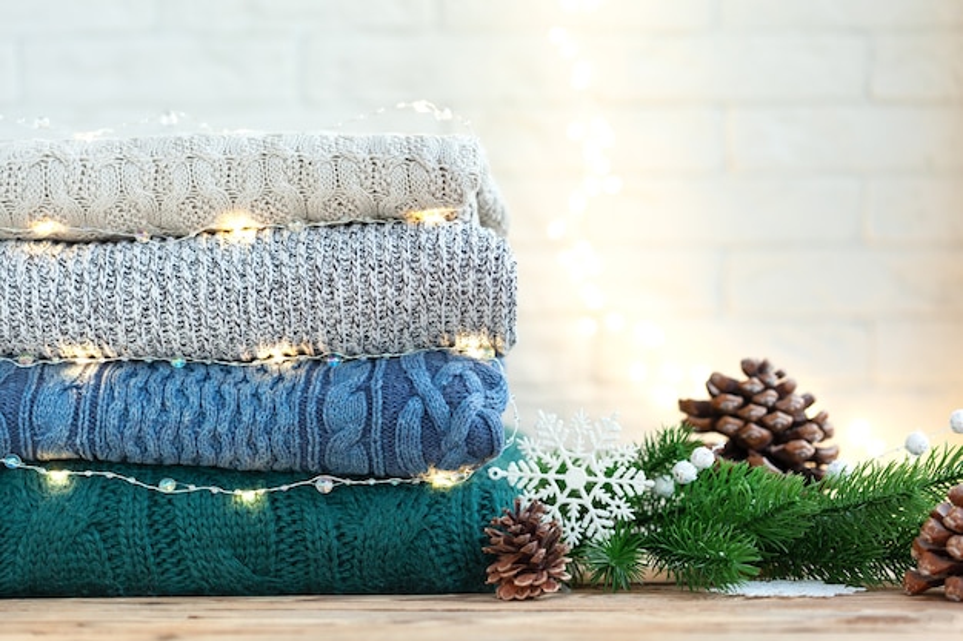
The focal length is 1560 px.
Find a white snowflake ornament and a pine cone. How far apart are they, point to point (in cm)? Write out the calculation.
White snowflake ornament: pixel (577, 474), depth ≈ 76.8 cm
Pine cone: pixel (763, 421), depth ≈ 90.5 cm
Difference across the image ≈ 11.8 cm
Depth difference = 90.5 - 76.8 = 13.7 cm
Straight-line distance = √(difference across the image² + depth difference²) = √(11.8² + 13.7²) = 18.1 cm
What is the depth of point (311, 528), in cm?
75.9
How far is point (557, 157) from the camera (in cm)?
103.8
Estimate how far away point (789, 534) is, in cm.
76.3
